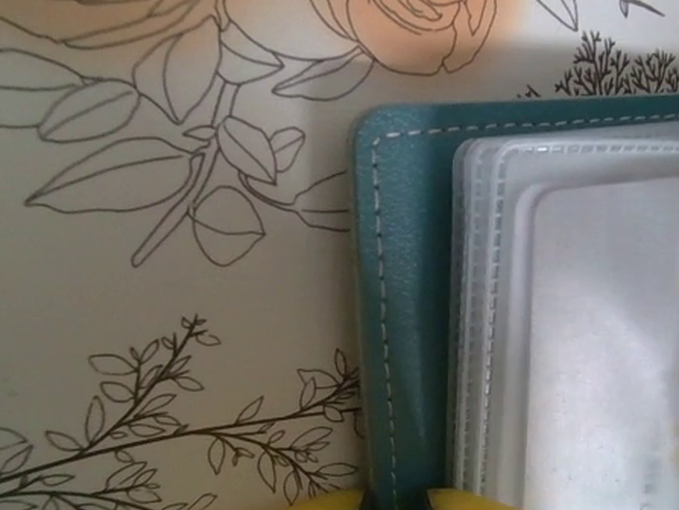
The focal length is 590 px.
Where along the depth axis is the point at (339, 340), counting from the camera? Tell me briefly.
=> Roughly 0.085 m.
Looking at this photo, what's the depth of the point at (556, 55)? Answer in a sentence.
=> It's roughly 0.090 m from the lens.
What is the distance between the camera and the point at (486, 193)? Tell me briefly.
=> Estimated at 0.075 m.
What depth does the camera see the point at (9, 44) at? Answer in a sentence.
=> The camera is 0.065 m from the point at (9, 44).
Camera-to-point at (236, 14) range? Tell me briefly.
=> 0.073 m, roughly.
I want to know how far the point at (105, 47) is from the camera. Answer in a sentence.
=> The point at (105, 47) sits about 0.069 m away.
